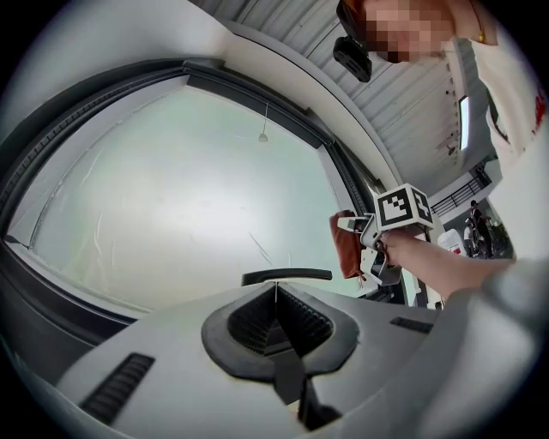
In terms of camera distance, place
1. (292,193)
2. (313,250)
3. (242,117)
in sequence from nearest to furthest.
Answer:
(313,250)
(292,193)
(242,117)

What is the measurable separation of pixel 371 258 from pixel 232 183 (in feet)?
1.013

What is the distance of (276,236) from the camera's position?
259 mm

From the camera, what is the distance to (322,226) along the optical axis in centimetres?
36.9

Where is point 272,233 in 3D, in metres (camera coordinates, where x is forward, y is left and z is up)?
(0.257, 0.006, -0.032)

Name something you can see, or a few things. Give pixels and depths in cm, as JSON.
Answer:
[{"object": "cloth", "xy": [346, 245], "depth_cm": 27.8}, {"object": "handle", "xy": [286, 275], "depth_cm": 15.8}]

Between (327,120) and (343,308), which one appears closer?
(343,308)

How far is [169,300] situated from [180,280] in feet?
0.097

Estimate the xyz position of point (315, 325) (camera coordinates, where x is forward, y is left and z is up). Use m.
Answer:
(0.062, -0.024, -0.064)

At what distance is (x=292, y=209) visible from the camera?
326 mm

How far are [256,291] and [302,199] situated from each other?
0.318 meters

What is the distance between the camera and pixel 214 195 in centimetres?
22.4

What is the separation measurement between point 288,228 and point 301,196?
0.134m

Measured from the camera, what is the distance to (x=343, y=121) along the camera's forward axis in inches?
44.67

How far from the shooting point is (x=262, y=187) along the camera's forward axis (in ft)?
0.994

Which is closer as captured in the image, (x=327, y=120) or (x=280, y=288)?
(x=280, y=288)

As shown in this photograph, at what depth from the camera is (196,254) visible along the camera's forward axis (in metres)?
0.164

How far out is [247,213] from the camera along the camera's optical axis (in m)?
0.245
